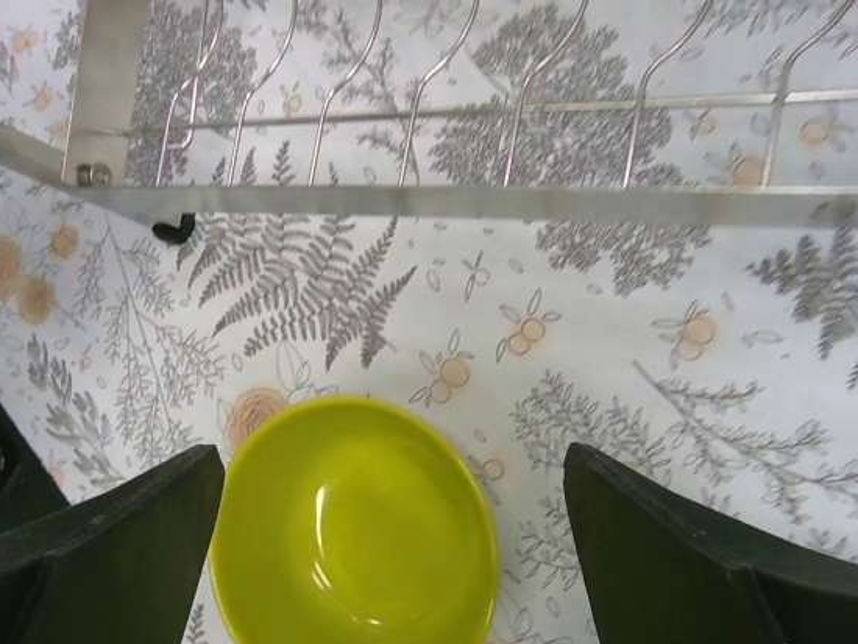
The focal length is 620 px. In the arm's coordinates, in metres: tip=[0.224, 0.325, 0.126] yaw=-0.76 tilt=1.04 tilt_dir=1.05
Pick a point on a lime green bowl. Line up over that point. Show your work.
Lime green bowl: pixel (353, 554)
Going straight down, the gripper lands at: (495, 457)
Gap right in the picture ≈ -0.060 m
Gap up in the picture ≈ -0.040 m
Picture right, in the arm's axes = (cos(yaw), sin(yaw)) = (cos(-0.76), sin(-0.76)) = (0.725, -0.689)
Picture up, in the arm's axes = (-sin(yaw), cos(yaw)) = (0.689, 0.725)
Move = gap right × picture right + gap up × picture up = -0.060 × (0.725, -0.689) + (-0.040) × (0.689, 0.725) = (-0.071, 0.012) m
Goal = tip + move = (0.224, 0.325) + (-0.071, 0.012) = (0.153, 0.337) m
Length of the move = √((-0.071)² + 0.012²) = 0.072 m
Lined up before moving (within 0.02 m)? 0.072 ≥ 0.02, so no
